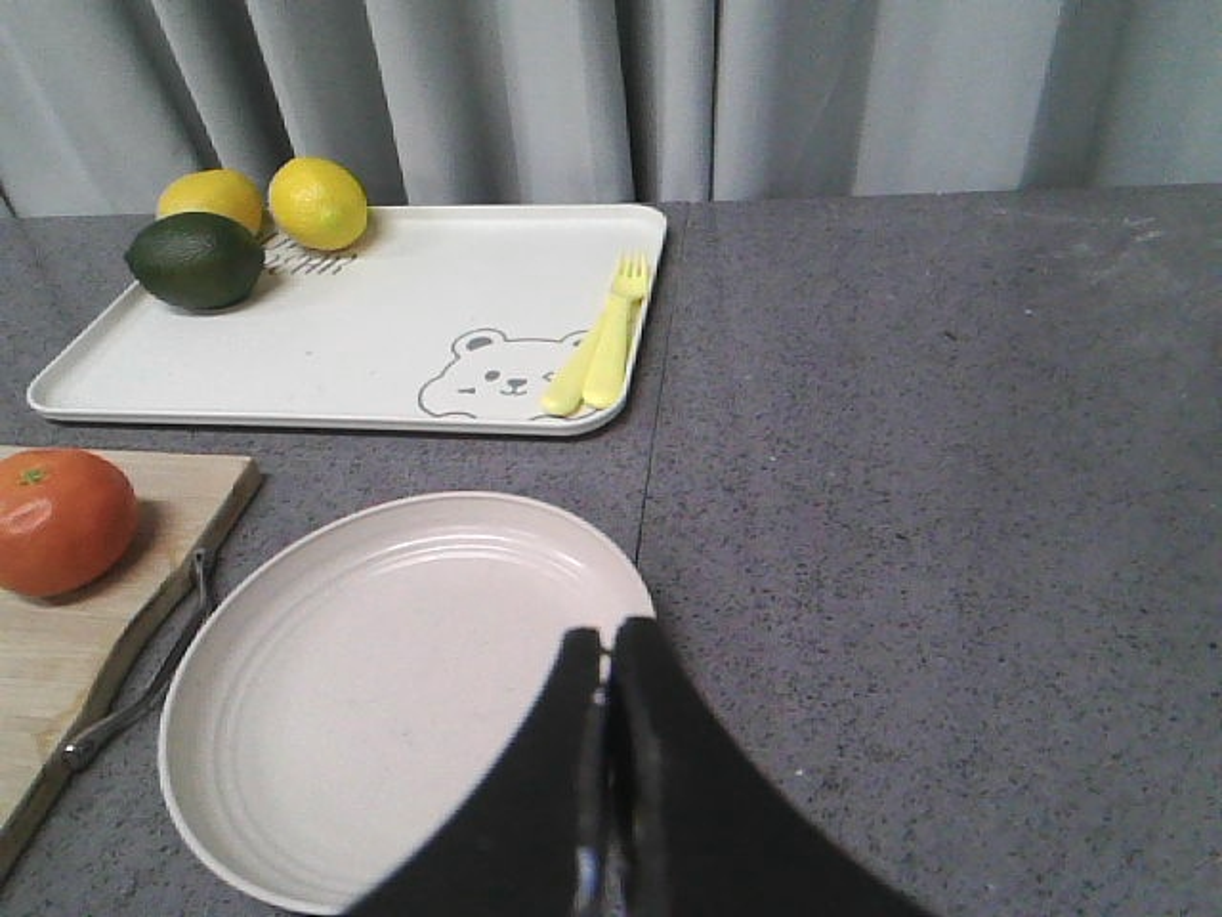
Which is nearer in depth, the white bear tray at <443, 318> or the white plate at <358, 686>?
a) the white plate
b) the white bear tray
a)
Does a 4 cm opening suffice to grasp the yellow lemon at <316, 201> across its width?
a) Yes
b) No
b)
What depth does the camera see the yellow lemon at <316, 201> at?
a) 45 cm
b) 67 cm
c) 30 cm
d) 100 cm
b)
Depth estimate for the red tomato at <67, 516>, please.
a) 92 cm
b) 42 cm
b)
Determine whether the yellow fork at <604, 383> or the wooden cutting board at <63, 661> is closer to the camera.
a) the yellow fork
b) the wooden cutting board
b)
